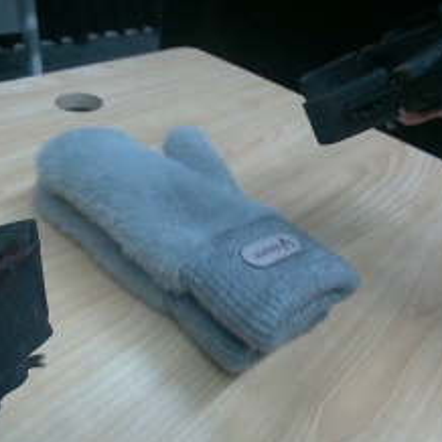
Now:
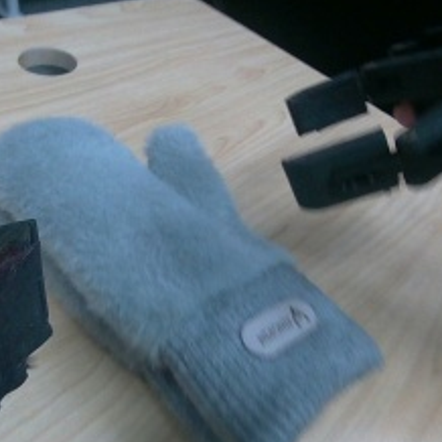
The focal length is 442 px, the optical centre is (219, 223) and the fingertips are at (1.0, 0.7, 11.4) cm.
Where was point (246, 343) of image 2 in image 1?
[245, 258]
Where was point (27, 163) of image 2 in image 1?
[73, 153]
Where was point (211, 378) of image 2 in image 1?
[220, 282]
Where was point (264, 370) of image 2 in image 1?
[259, 274]
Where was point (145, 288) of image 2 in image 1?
[166, 233]
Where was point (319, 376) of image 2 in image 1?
[303, 278]
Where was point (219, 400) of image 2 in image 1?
[226, 296]
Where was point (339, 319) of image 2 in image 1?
[320, 249]
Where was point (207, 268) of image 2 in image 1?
[214, 215]
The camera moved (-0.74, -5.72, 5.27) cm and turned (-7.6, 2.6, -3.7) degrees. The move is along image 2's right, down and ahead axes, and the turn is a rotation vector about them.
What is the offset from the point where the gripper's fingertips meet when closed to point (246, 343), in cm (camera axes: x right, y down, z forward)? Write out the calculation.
In image 1: (245, 258)
Lens distortion: small
Corrected for the turn = (245, 258) rotated by (7.6, -2.6, 3.7) degrees = (224, 200)
Parallax in y = 200 - 343 = -143 px
Pixels from centre = 200 - 223 = -23 px
Depth = (focal length × move down - pixels from centre × move ahead) / parallax = (442 × (-5.72) - (-23) × 5.27) / (-143) = (-2528.24 - (-121.21)) / (-143) = -2407.03 / (-143) = 16.8 cm
Right of the camera = (x - centre x) × depth / focal length = (246 - 219) × 16.8 / 442 = 1.0 cm
Down from the camera = (y - centre y) × depth / focal length = (343 - 223) × 16.8 / 442 = 4.6 cm
Offset = (right, down, depth) - fingertips = (1.0, 4.6, 16.8) - (1.0, 0.7, 11.4) = (0.0, 3.9, 5.4) cm
Is that point where the fingertips would close? no
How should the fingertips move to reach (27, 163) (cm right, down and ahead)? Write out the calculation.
In image 1: (73, 153)
Lens distortion: small
Corrected for the turn = (73, 153) rotated by (7.6, -2.6, 3.7) degrees = (52, 79)
Parallax in y = 79 - 163 = -84 px
Pixels from centre = 79 - 223 = -144 px
Depth = (focal length × move down - pixels from centre × move ahead) / parallax = (442 × (-5.72) - (-144) × 5.27) / (-84) = (-2528.24 - (-758.88)) / (-84) = -1769.36 / (-84) = 21.1 cm
Right of the camera = (x - centre x) × depth / focal length = (27 - 219) × 21.1 / 442 = -9.2 cm
Down from the camera = (y - centre y) × depth / focal length = (163 - 223) × 21.1 / 442 = -2.9 cm
Offset = (right, down, depth) - fingertips = (-9.2, -2.9, 21.1) - (1.0, 0.7, 11.4) = (-10.2, -3.6, 9.7) cm
Is that point where the fingertips would close? no
